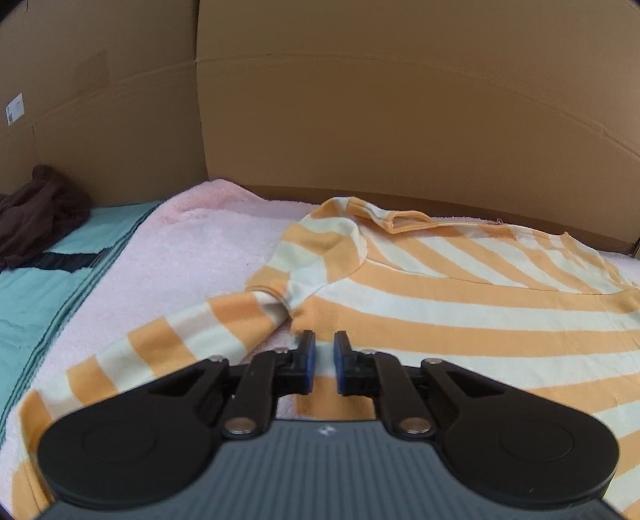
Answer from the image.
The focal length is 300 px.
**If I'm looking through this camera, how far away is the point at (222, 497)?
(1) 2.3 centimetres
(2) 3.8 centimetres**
(2) 3.8 centimetres

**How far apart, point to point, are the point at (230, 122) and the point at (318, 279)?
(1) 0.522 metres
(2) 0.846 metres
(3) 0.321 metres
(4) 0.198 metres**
(4) 0.198 metres

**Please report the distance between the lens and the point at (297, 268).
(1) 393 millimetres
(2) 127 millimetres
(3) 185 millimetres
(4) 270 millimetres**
(3) 185 millimetres

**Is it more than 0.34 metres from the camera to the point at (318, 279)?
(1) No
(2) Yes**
(1) No

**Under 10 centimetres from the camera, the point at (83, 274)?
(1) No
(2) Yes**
(1) No

